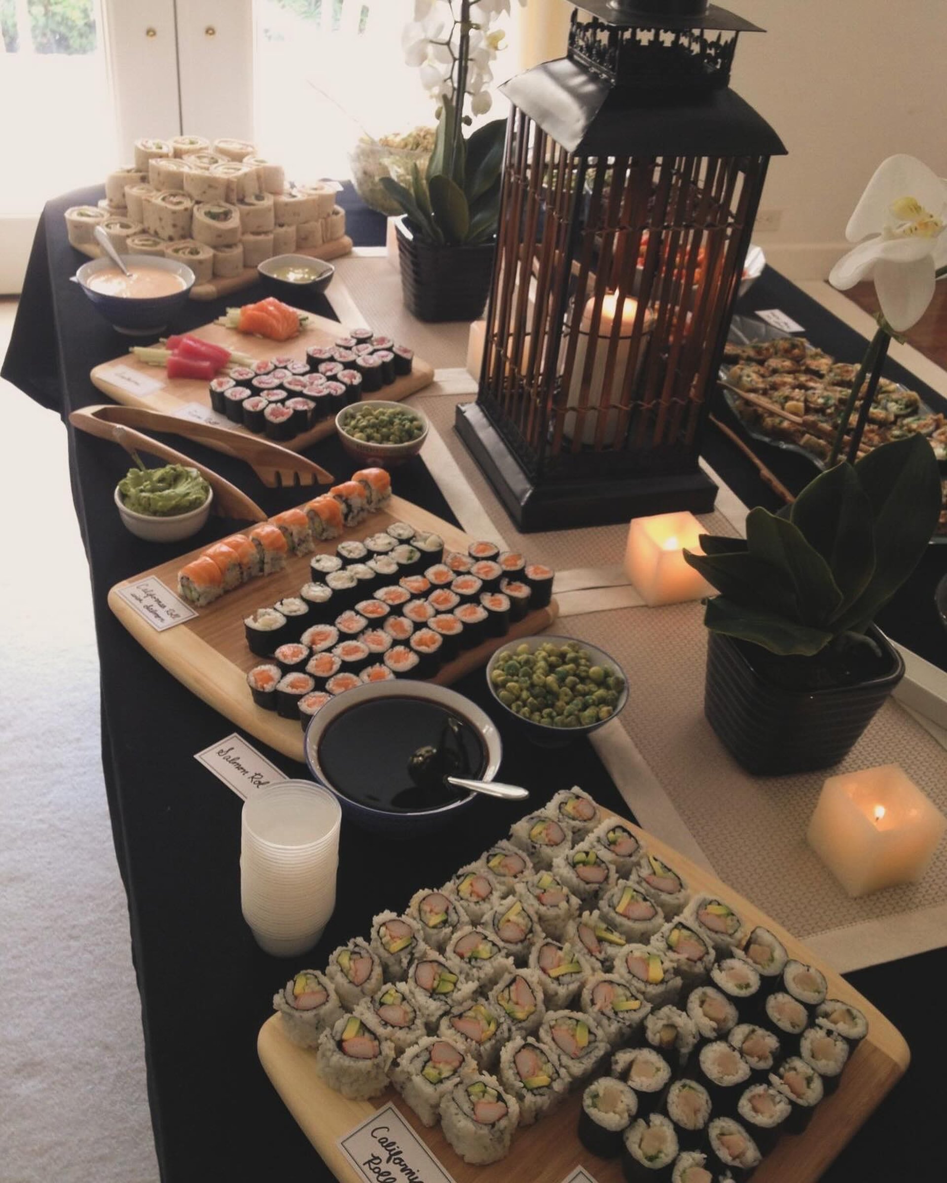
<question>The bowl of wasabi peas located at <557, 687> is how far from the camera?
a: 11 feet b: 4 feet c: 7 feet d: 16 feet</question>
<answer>b</answer>
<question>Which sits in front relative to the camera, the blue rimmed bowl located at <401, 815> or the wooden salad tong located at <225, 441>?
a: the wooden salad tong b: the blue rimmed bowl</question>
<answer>b</answer>
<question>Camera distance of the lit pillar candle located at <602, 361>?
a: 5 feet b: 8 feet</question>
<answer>a</answer>
